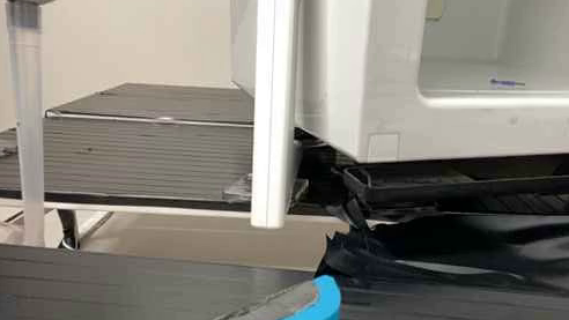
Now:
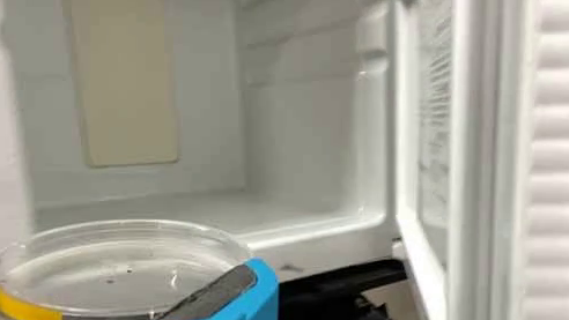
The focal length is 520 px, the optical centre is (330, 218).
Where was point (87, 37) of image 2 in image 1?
out of view
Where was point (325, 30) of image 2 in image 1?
out of view
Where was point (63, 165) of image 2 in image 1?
hidden
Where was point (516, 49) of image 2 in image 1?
out of view
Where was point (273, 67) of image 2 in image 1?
out of view
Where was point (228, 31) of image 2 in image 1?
out of view
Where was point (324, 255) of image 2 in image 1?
out of view
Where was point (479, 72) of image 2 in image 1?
out of view
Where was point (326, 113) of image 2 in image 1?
out of view
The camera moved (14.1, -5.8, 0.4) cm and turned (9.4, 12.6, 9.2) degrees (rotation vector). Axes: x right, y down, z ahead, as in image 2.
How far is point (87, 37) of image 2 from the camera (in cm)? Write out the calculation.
Same point in image 1: out of view, so can't triangulate
Estimated depth ≈ 54.9 cm
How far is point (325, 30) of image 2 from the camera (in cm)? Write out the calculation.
Same point in image 1: out of view, so can't triangulate
Estimated depth ≈ 51.6 cm
